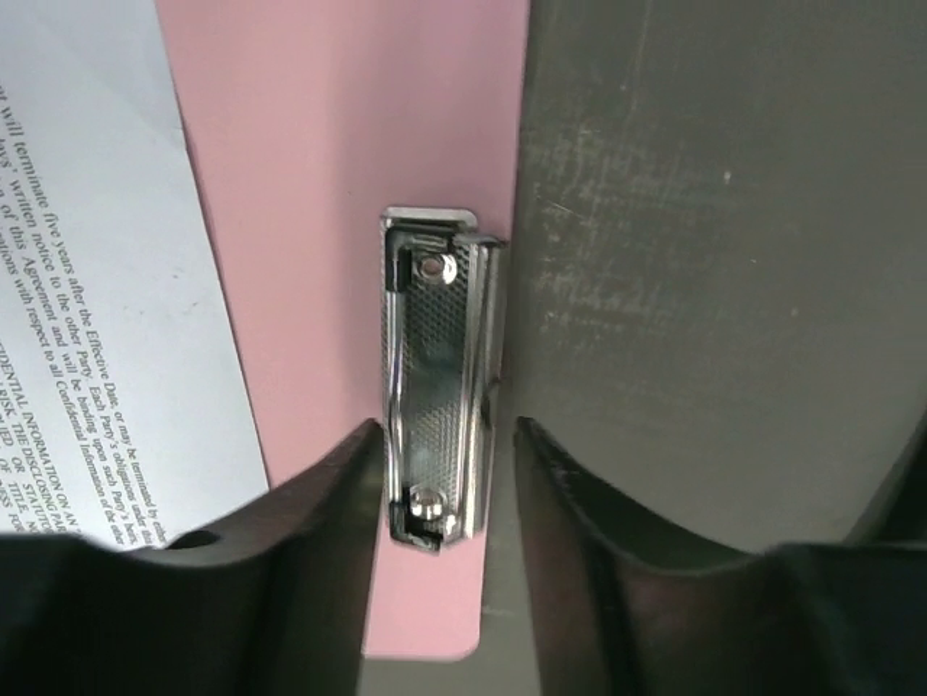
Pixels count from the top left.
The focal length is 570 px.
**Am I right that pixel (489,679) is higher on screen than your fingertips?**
no

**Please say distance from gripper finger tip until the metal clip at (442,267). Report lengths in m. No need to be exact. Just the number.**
0.04

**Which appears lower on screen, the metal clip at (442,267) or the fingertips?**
the fingertips

